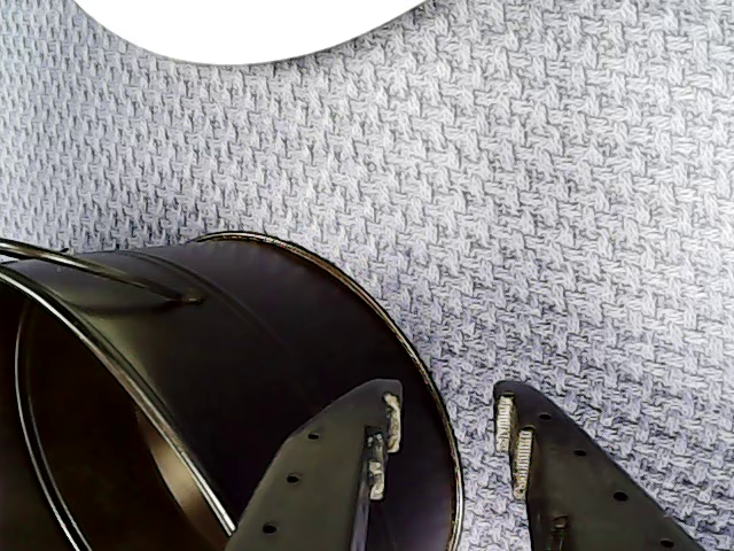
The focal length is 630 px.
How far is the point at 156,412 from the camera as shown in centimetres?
10.6

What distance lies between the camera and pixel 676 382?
6.14 inches

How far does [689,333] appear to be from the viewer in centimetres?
15.1
